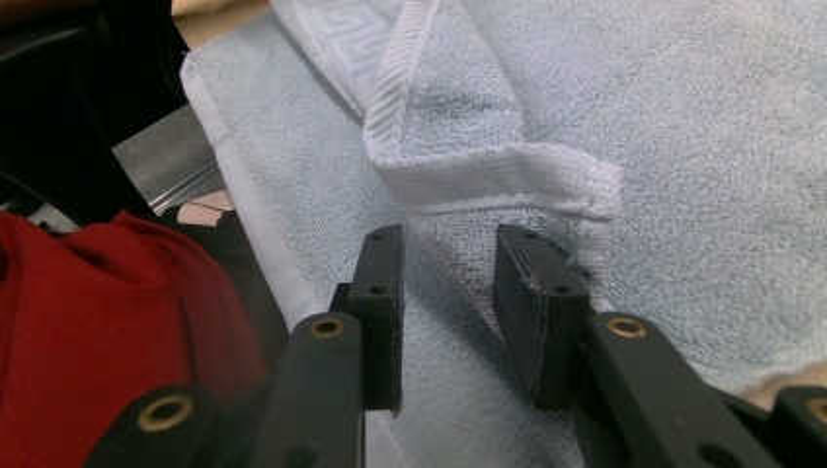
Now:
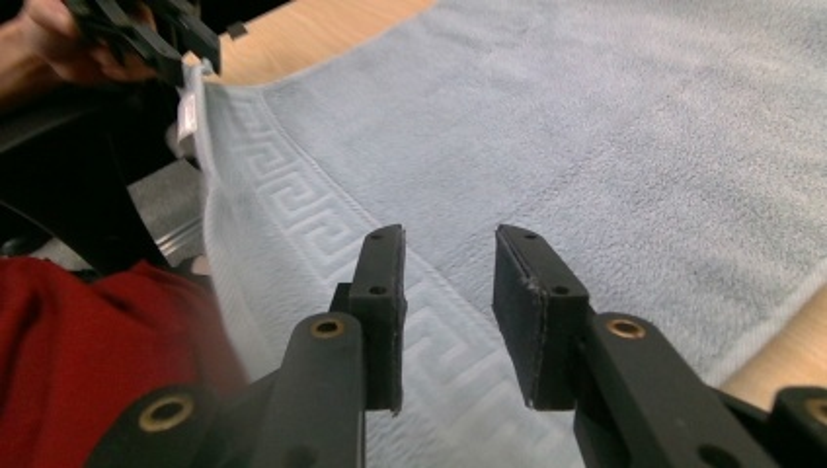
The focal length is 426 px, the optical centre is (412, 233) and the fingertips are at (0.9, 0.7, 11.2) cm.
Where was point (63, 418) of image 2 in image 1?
[29, 385]
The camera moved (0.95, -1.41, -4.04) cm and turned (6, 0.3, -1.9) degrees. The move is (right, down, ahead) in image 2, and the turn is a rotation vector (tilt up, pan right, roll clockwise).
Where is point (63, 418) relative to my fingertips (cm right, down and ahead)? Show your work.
In image 1: (29, 385)
Lens distortion: small
Corrected for the turn = (29, 385) rotated by (-6, -0.3, 1.9) degrees = (2, 425)
Disparity in x = 2 - 63 = -61 px
Pixels from centre = 2 - 412 = -410 px
Depth = (focal length * move right - pixels from centre * move ahead) / disparity = (426 * 0.95 - (-410) * (-4.04)) / (-61) = (404.7 - 1656.4) / (-61) = -1251.7 / (-61) = 20.5 cm
Right of the camera ~ -17.0 cm
Down from the camera ~ 9.0 cm
Offset = (right, down, depth) - fingertips = (-17.0, 9.0, 20.5) - (0.9, 0.7, 11.2) = (-17.9, 8.3, 9.3) cm
Between the fingers? no
